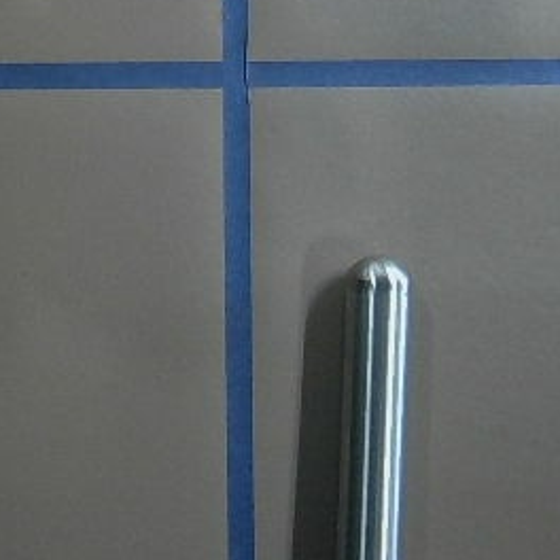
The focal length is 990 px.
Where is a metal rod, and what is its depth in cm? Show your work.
Location: (378, 295)
Edges: (343, 486), (402, 488)
Size in the image = sqrt((402 - 343)^2 + (488 - 486)^2) = 59 px
Physical size ≈ 2.1 cm
Distance = focal length * physical size / size in the image = 990 * 2.1 / 59 = 35.2 cm
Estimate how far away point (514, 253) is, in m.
0.37
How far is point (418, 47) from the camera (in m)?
0.37
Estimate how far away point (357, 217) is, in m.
0.37
